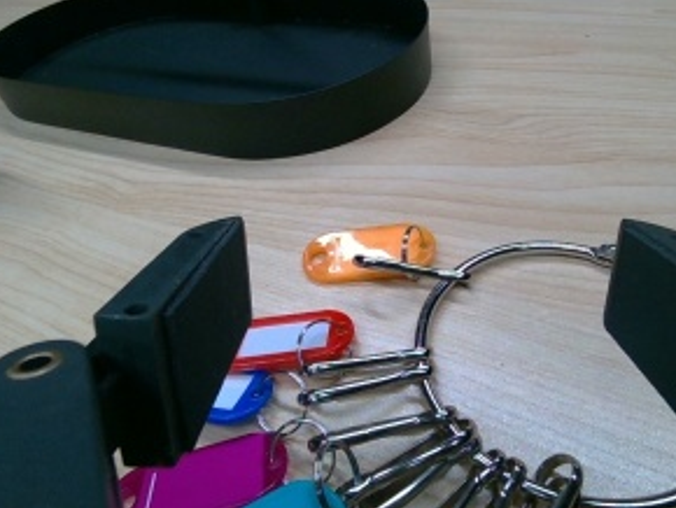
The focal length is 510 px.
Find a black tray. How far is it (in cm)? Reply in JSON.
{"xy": [243, 66], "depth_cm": 31.4}
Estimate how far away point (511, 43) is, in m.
0.296
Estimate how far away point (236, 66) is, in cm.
31.6
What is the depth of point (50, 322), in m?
0.180
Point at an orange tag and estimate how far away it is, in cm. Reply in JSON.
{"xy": [402, 241], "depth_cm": 17.6}
